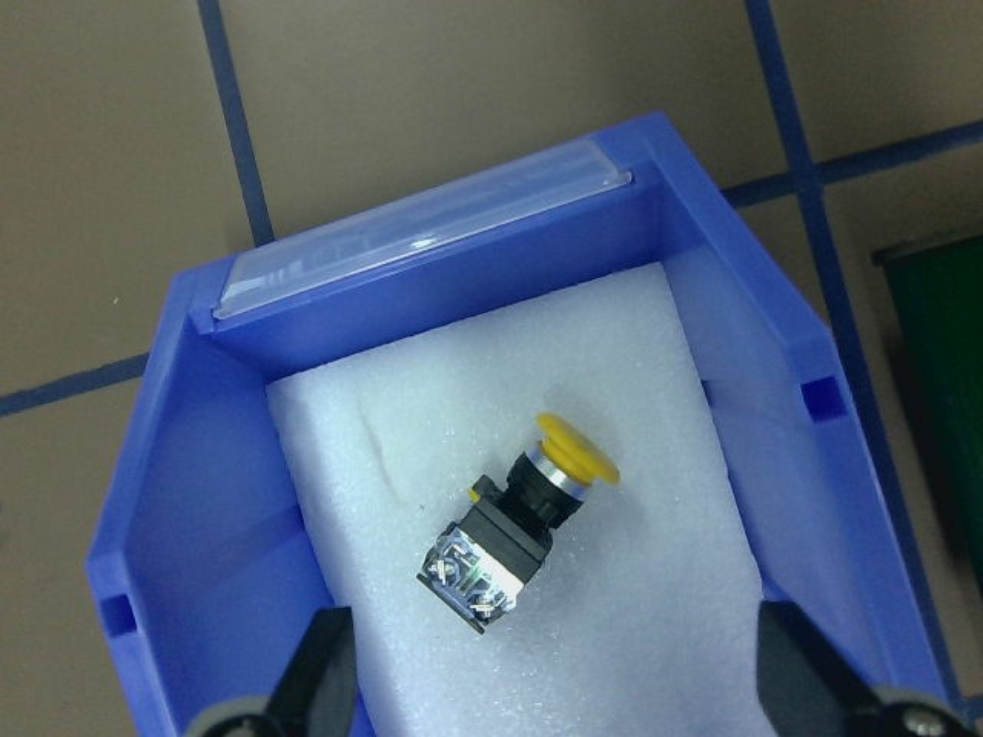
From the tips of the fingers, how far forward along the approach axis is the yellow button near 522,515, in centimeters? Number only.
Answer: 9.7
